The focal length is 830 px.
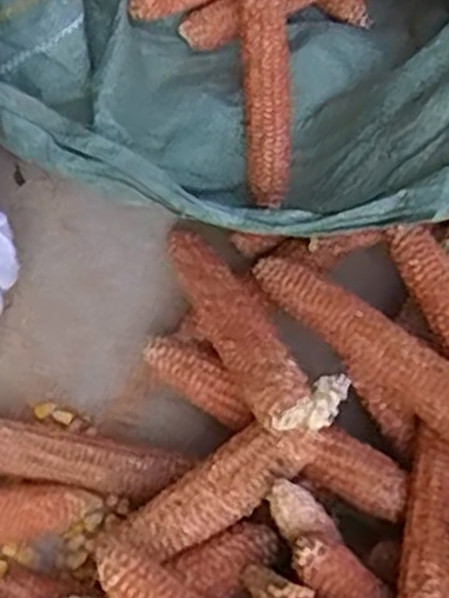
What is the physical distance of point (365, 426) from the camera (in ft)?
1.713

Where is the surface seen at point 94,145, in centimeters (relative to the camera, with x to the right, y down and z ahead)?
(-8.1, -9.6, 51.0)

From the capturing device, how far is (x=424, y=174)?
0.471m

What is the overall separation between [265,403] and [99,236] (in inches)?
7.05

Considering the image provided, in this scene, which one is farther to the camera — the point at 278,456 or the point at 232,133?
the point at 232,133

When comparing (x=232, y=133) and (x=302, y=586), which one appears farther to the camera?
(x=232, y=133)

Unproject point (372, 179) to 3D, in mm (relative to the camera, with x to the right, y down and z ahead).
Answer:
(88, -72, 505)

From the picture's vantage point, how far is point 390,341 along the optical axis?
0.474m

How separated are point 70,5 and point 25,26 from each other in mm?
35

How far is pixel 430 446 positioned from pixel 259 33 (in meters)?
0.267

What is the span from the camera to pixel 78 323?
0.538 m

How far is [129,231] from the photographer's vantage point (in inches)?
21.81

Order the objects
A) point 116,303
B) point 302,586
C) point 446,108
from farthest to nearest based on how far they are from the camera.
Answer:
point 116,303 → point 446,108 → point 302,586

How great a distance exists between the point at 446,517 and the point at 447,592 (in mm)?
34

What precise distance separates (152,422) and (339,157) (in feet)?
0.666

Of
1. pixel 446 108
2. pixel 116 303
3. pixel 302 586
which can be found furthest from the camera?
pixel 116 303

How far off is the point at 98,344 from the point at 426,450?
7.99 inches

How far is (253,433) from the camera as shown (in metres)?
0.460

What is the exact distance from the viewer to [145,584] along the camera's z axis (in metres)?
0.422

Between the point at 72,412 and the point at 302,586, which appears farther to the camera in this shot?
the point at 72,412

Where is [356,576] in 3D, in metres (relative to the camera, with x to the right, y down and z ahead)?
(0.062, 0.132, 0.440)

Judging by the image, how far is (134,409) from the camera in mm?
530

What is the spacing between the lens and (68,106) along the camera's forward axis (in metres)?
0.561
